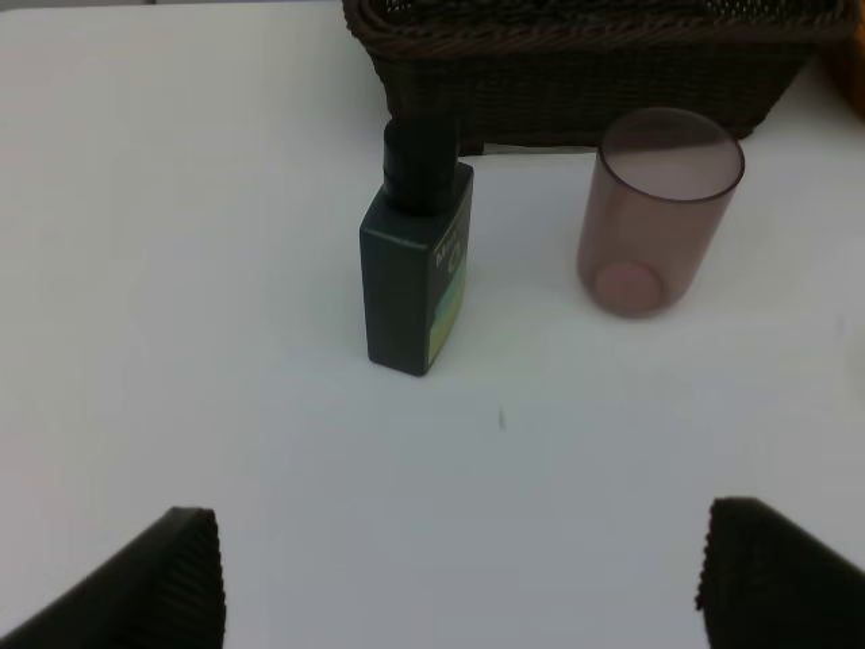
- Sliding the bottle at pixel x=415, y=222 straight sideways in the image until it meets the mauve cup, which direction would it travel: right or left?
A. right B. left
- A. right
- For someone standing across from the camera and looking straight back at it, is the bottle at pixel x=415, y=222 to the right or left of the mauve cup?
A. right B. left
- A. right
